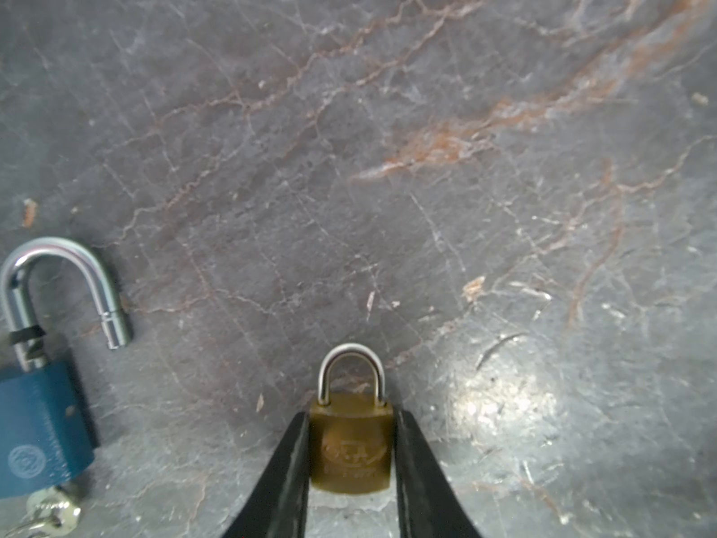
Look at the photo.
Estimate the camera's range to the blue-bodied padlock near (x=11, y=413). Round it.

about 9 cm

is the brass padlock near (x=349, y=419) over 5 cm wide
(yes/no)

no

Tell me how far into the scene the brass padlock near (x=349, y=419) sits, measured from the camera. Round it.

about 8 cm

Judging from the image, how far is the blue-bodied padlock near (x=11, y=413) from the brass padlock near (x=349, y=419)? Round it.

about 10 cm

